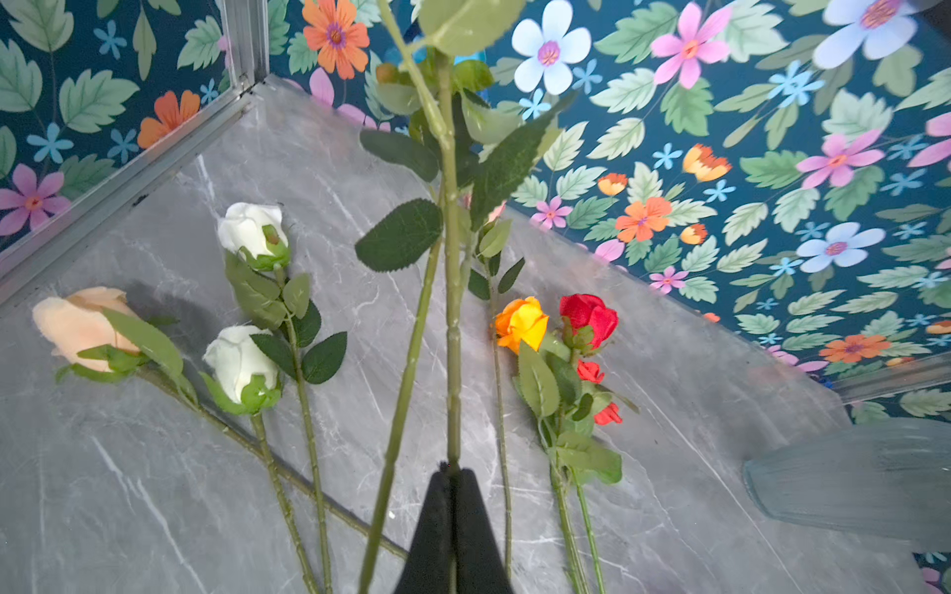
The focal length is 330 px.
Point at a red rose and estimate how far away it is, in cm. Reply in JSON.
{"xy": [586, 310], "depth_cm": 34.0}
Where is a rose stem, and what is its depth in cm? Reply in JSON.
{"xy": [255, 417], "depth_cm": 24.3}
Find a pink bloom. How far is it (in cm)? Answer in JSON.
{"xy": [843, 157], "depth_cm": 39.9}
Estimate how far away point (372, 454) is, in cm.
27.6
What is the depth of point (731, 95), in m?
0.379
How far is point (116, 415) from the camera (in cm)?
22.5
